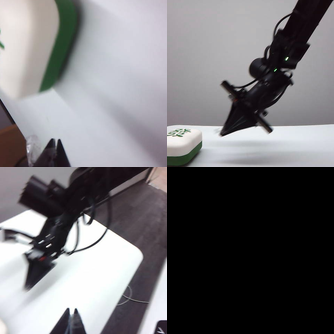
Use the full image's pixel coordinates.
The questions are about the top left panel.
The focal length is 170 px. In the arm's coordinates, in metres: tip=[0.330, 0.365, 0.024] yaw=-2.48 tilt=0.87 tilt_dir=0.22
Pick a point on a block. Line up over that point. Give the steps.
Block: pixel (23, 34)
Going straight down, the gripper lands at: (121, 110)
Error right in the image ≈ -0.044 m
Error up in the image ≈ 0.059 m
Image right, in the arm's axes = (cos(yaw), sin(yaw)) = (cos(-2.48), sin(-2.48)) = (-0.789, -0.614)
Image up, in the arm's axes = (-sin(yaw), cos(yaw)) = (0.614, -0.789)
Move = error right * image right + error up * image up = -0.044 * (-0.789, -0.614) + 0.059 * (0.614, -0.789) = (0.071, -0.020) m
New position = tip + move = (0.330, 0.365) + (0.071, -0.020) = (0.401, 0.345) m
Distance to move = sqrt(0.071^2 + (-0.020)^2) = 0.074 m
Lined up before moving (within 0.02 m)? 0.074 >= 0.02, so no
